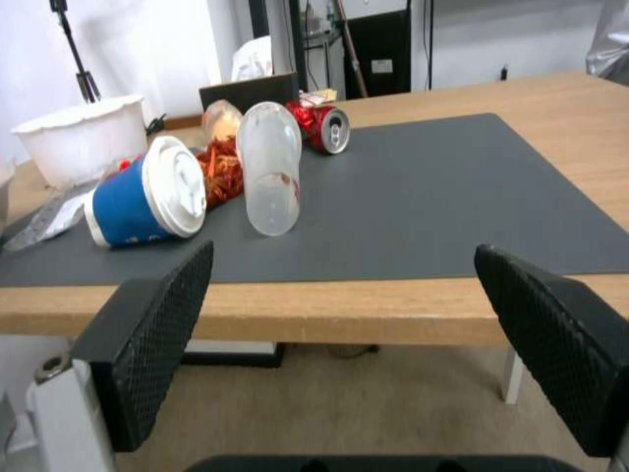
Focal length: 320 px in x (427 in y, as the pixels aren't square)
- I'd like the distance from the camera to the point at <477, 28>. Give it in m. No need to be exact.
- The point at <477, 28> sits about 2.50 metres away.
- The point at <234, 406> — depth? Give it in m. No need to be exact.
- The point at <234, 406> sits about 1.09 metres away.
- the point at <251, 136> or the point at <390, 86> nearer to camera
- Looks like the point at <251, 136>.
